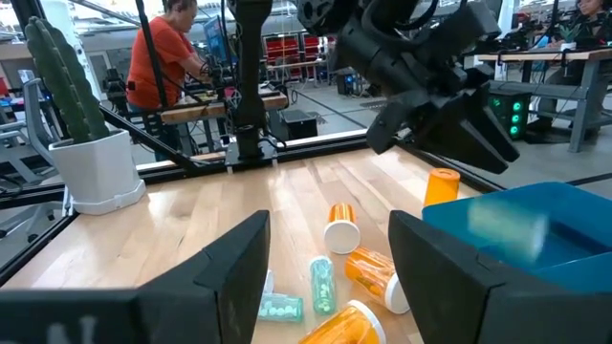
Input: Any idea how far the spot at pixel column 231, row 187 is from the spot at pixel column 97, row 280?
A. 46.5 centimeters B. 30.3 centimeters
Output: B
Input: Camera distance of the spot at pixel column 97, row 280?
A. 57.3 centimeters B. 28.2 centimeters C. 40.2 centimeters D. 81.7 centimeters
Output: C
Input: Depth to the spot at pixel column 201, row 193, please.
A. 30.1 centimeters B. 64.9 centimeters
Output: B
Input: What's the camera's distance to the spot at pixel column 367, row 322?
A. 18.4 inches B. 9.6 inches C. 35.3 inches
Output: B
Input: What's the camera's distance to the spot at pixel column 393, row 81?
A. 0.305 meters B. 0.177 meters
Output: A
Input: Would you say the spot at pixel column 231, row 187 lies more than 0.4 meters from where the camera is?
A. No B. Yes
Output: B
